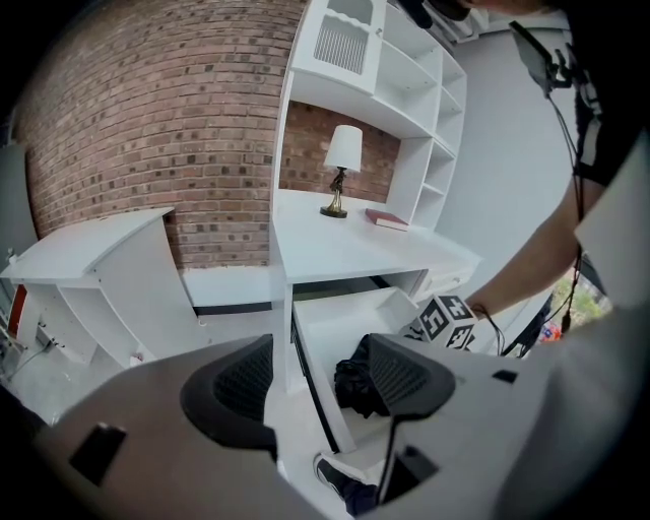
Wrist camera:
The umbrella at pixel (350,387) sits 21 centimeters from the camera.
The distance from the camera to point (325,223) is 55 centimeters.
Along the camera's viewing axis, point (451,332) is 17 centimeters out.
Looking at point (448,200) and point (322,329), what sits nearer the lens is point (322,329).
Between point (408,307) and point (360,195), the nearer to the camera turns out to be point (408,307).
The distance separating the umbrella at pixel (350,387) and point (310,318) is roughly 20 centimeters.
As the crow flies, point (325,223) to point (322,329) is 36 centimeters.
